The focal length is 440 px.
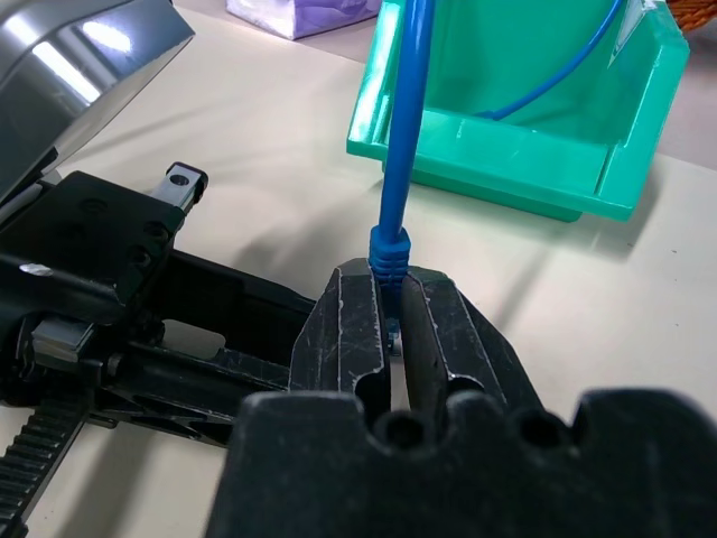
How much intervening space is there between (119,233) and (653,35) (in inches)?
7.76

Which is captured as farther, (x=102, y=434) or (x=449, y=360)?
(x=102, y=434)

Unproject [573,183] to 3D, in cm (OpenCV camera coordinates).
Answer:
(8.4, -3.2, 16.6)

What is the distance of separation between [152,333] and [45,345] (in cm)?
3.3

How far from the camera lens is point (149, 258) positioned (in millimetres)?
108

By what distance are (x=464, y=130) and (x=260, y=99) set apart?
134 millimetres

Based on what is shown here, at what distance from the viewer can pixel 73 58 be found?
0.066m

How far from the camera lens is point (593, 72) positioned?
0.220 meters

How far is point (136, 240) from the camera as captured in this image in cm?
10.7

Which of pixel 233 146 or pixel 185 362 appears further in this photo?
pixel 233 146

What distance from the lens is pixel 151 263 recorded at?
108 millimetres

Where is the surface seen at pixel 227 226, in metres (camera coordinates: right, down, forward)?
(-0.049, -0.017, 0.182)

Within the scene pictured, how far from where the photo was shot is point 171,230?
11.5 cm

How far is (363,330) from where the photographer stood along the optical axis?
3.02 inches

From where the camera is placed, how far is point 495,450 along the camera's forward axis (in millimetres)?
51

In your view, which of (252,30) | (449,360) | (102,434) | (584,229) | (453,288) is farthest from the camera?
(252,30)

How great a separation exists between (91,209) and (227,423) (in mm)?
61
